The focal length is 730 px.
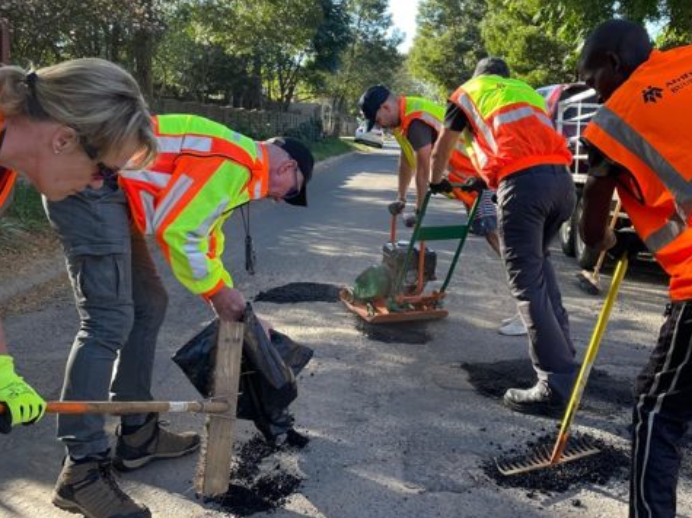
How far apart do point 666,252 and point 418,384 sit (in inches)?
89.0

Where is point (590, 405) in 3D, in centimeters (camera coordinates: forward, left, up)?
(385, -131, -79)

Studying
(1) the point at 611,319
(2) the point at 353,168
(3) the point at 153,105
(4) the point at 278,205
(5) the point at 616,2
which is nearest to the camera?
(1) the point at 611,319

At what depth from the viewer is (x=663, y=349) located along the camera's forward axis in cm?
214

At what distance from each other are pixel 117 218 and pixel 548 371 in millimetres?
2239

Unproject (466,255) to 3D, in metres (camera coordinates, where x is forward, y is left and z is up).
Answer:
(8.18, -1.37, 0.04)

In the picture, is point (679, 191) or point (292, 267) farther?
point (292, 267)

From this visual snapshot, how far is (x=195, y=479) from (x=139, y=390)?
23.1 inches

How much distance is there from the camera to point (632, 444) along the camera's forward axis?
2206 mm

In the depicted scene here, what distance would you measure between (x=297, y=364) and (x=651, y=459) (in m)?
1.56

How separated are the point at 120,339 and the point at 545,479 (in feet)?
5.96

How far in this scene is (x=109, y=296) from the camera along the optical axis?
2879 mm

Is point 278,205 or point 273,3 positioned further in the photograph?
point 273,3

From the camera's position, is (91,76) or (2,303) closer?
(91,76)

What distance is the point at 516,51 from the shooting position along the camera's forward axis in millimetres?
26999

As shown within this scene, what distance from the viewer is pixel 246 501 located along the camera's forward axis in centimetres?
295

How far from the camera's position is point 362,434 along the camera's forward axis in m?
3.56

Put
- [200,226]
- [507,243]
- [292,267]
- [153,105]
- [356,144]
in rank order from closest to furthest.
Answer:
[200,226] → [507,243] → [292,267] → [153,105] → [356,144]

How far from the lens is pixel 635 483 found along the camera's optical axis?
85.4 inches

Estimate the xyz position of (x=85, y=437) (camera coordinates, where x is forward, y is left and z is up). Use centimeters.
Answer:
(284, 95, -65)

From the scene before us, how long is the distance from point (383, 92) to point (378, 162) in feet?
73.4

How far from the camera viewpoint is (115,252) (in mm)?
2864

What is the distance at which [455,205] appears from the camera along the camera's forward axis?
1363cm
